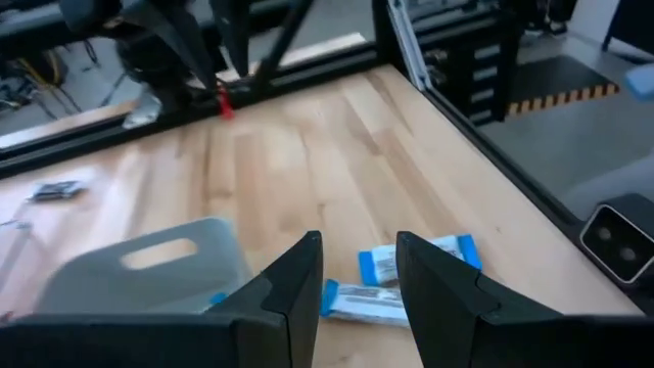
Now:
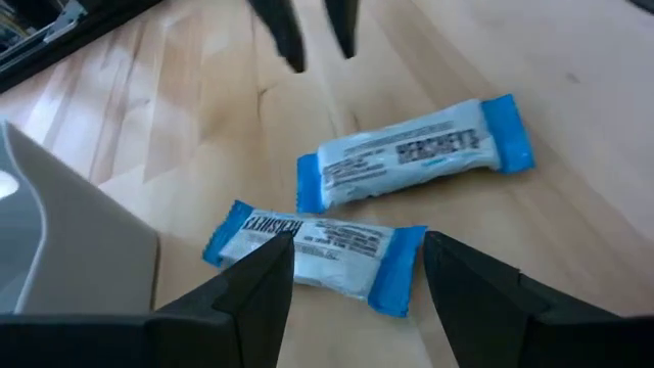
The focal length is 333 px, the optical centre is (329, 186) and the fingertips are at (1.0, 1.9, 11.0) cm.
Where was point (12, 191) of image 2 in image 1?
[191, 254]
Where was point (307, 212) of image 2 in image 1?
[370, 284]
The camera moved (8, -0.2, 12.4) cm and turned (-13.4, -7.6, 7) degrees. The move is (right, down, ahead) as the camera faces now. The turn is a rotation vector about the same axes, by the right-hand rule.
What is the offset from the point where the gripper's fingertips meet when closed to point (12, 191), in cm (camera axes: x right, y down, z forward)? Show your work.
Match in image 1: (191, 254)
Lens distortion: small
With the camera's turn undone = (191, 254) rotated by (13.4, 7.6, -7) degrees = (247, 187)
Shift in x = 247 − 12 = 235 px
Pixels from centre = 247 − 329 = -82 px
Depth = (focal length × move right − pixels from centre × move ahead) ÷ shift = (333 × 8 − (-82) × 12.4) ÷ 235 = (2664 − (-1016.8)) ÷ 235 = 3680.8 ÷ 235 = 15.7 cm
Right of the camera ≈ -15.2 cm
Down from the camera ≈ 0.2 cm
From the fingertips = (right, down, depth) − fingertips = (-15.2, 0.2, 15.7) − (1.0, 1.9, 11.0) = (-16.2, -1.7, 4.7) cm
Between the fingers? no
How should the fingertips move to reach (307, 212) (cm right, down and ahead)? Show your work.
Match in image 1: (370, 284)
Lens distortion: small
With the camera's turn undone = (370, 284) rotated by (13.4, 7.6, -7) degrees = (420, 197)
Shift in x = 420 − 307 = 113 px
Pixels from centre = 420 − 329 = 91 px
Depth = (focal length × move right − pixels from centre × move ahead) ÷ shift = (333 × 8 − 91 × 12.4) ÷ 113 = (2664 − 1128.4) ÷ 113 = 1535.6 ÷ 113 = 13.6 cm
Right of the camera = (x − centre x) × depth ÷ focal length = (307 − 329) × 13.6 ÷ 333 = -0.9 cm
Down from the camera = (y − centre y) × depth ÷ focal length = (212 − 186) × 13.6 ÷ 333 = 1.1 cm
From the fingertips = (right, down, depth) − fingertips = (-0.9, 1.1, 13.6) − (1.0, 1.9, 11.0) = (-1.9, -0.8, 2.6) cm
Between the fingers? no
